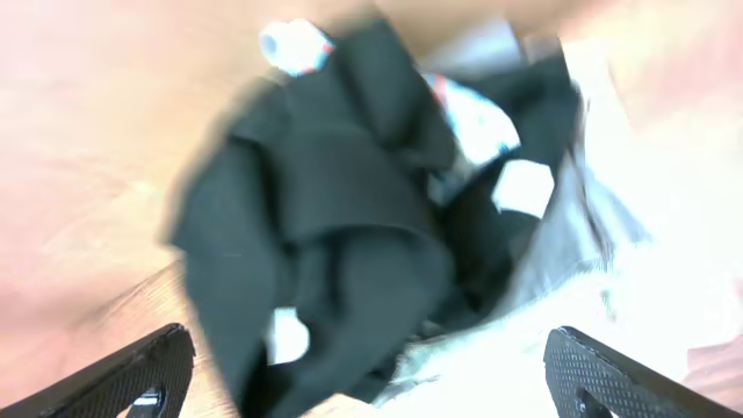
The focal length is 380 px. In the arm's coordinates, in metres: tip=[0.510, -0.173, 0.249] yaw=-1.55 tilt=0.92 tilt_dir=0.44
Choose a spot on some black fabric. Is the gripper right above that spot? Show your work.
Black fabric: at (373, 251)
Going straight down, the gripper lands at: (516, 356)
Gap right in the image ≈ -0.045 m
Gap up in the image ≈ 0.051 m
Image right, in the arm's axes = (cos(yaw), sin(yaw)) = (cos(-1.55), sin(-1.55)) = (0.021, -1.000)
Image up, in the arm's axes = (-sin(yaw), cos(yaw)) = (1.000, 0.021)
Move = gap right × image right + gap up × image up = -0.045 × (0.021, -1.000) + 0.051 × (1.000, 0.021) = (0.050, 0.046) m
Goal = tip + move = (0.510, -0.173) + (0.050, 0.046) = (0.560, -0.127) m
Length of the move = √(0.050² + 0.046²) = 0.068 m
Lined up (within 0.02 m)? 0.068 ≥ 0.02, so no
